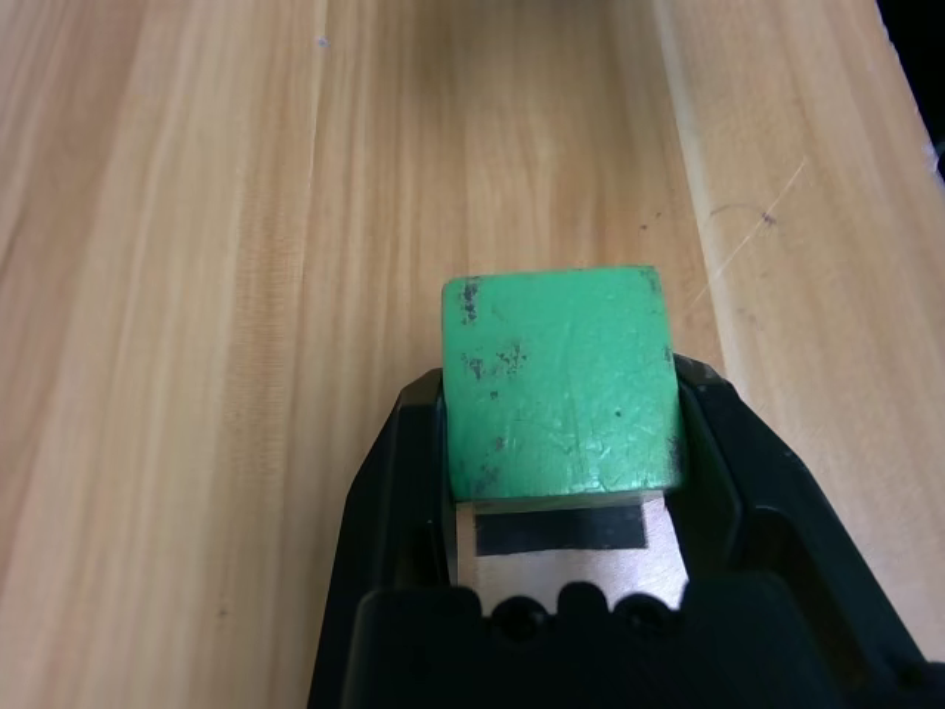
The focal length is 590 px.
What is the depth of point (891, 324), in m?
0.20
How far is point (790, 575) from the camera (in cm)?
7.7
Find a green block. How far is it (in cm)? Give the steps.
Location: (558, 372)
Opposite edges: (446, 397), (675, 381)
Size in pixels = √((675 - 446)² + (397 - 381)²) = 230 px
Real size ≈ 4.1 cm
Depth = focal length × real size / size in pixels = 590 × 4.1 / 230 = 10.5 cm
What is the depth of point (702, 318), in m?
0.20
